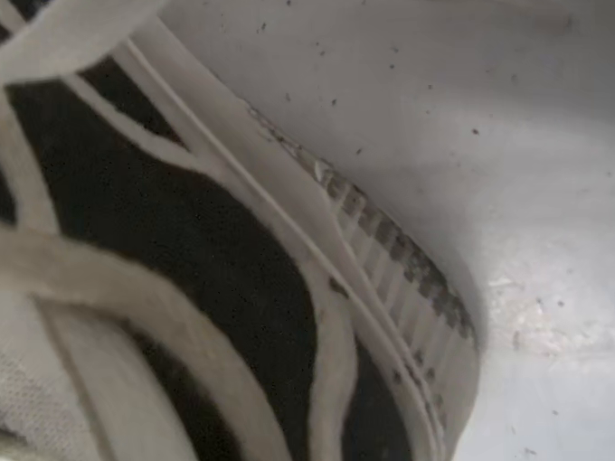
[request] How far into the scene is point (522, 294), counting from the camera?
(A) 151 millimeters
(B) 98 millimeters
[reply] (A) 151 millimeters
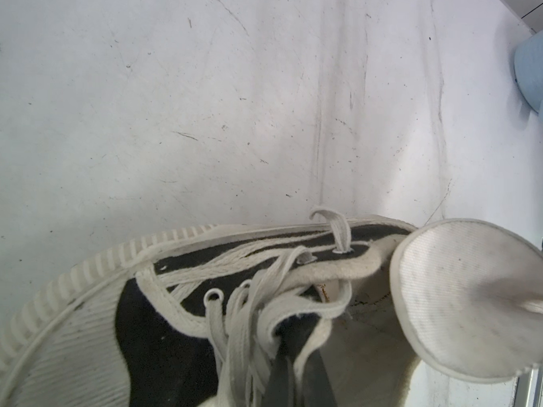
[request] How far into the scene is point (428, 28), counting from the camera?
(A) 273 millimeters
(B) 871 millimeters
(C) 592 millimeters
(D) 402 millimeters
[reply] (A) 273 millimeters
